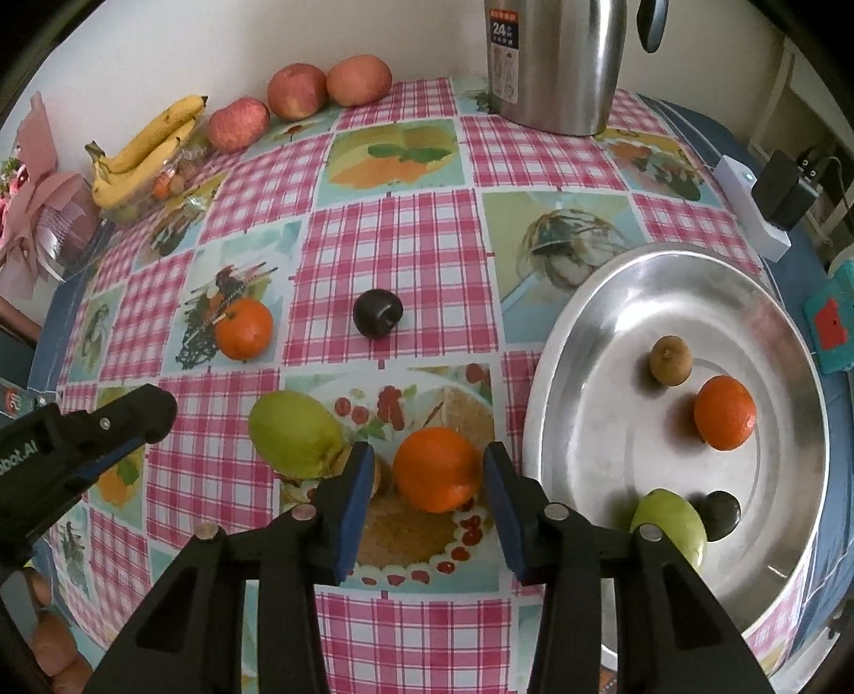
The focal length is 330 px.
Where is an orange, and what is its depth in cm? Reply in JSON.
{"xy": [437, 466], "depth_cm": 12.0}
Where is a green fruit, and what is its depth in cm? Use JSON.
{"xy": [294, 434], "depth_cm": 13.0}
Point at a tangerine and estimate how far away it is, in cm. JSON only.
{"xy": [244, 329], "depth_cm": 16.2}
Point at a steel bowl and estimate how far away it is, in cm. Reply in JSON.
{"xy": [609, 434], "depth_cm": 14.3}
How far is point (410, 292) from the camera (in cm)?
18.4
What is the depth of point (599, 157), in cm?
20.9
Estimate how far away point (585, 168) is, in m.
0.204
